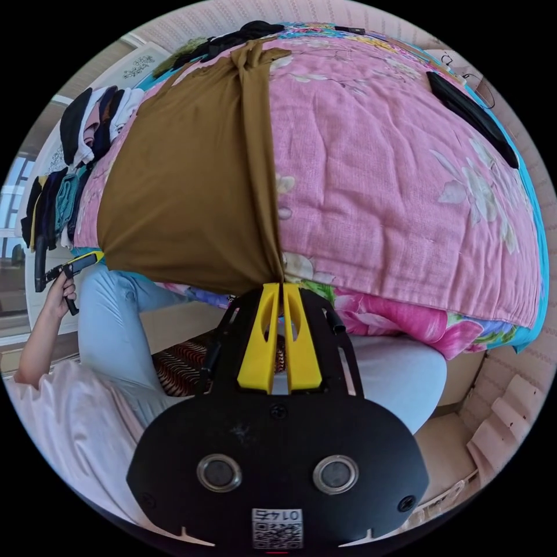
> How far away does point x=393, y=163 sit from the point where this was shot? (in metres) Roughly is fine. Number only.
0.11
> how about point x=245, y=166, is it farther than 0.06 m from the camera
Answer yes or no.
yes
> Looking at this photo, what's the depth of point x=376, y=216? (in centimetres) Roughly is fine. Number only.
12
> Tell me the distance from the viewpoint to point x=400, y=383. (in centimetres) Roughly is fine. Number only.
12
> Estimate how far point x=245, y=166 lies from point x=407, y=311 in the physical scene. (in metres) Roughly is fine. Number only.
0.21
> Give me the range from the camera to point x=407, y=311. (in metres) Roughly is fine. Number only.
0.13
